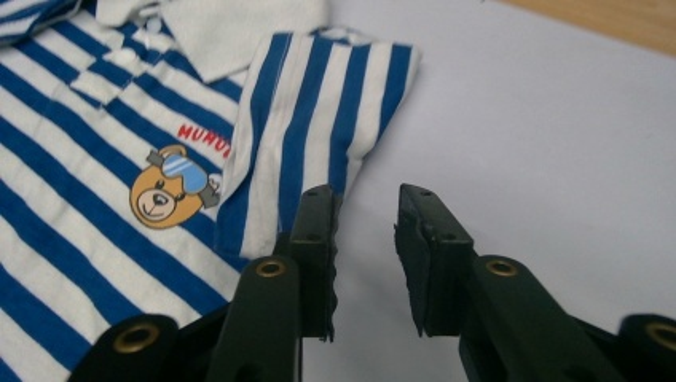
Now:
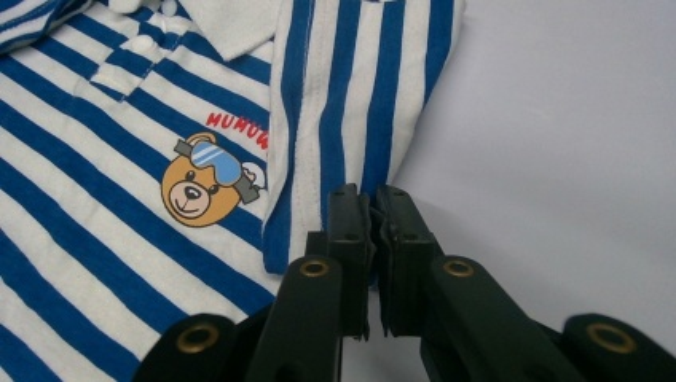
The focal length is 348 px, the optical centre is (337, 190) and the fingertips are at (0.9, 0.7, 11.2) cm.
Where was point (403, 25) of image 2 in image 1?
[366, 68]
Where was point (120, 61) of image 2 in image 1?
[102, 70]
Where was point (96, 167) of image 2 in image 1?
[67, 169]
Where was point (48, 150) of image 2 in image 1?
[20, 149]
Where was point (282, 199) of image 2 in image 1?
[238, 197]
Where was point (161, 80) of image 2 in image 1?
[140, 92]
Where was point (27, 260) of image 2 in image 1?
out of view
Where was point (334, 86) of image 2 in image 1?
[300, 108]
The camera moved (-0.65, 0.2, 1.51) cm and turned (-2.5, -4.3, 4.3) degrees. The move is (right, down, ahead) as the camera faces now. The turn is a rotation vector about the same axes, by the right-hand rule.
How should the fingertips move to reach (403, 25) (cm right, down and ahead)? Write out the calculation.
Same point in image 1: (366, 68)
Lens distortion: small
Corrected for the turn = (366, 68) rotated by (2.5, 4.3, -4.3) degrees = (383, 47)
Shift in y = 47 − 25 = 22 px
Pixels from centre = 47 − 190 = -143 px
Depth = (focal length × move down − pixels from centre × move ahead) ÷ shift = (348 × 0.2 − (-143) × 1.51) ÷ 22 = (69.6 − (-215.93)) ÷ 22 = 285.53 ÷ 22 = 13.0 cm
Right of the camera = (x − centre x) × depth ÷ focal length = (403 − 337) × 13.0 ÷ 348 = 2.5 cm
Down from the camera = (y − centre y) × depth ÷ focal length = (25 − 190) × 13.0 ÷ 348 = -6.2 cm
From the fingertips = (right, down, depth) − fingertips = (2.5, -6.2, 13.0) − (0.9, 0.7, 11.2) = (1.6, -6.9, 1.8) cm
Would the fingertips close on that exact spot? no
